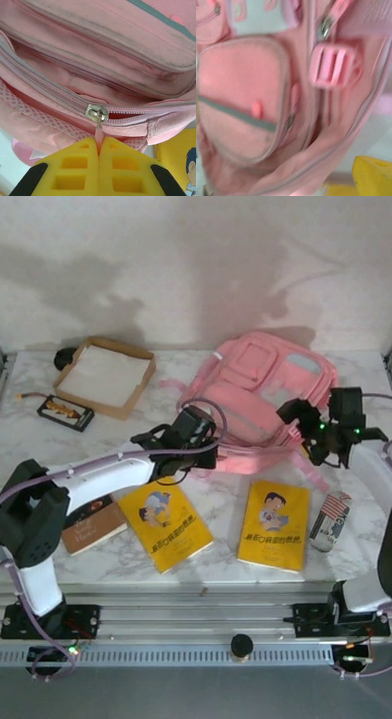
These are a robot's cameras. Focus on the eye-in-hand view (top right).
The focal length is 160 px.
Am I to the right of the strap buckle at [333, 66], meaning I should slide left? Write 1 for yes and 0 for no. 0
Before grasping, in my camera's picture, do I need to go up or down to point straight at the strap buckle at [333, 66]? Up
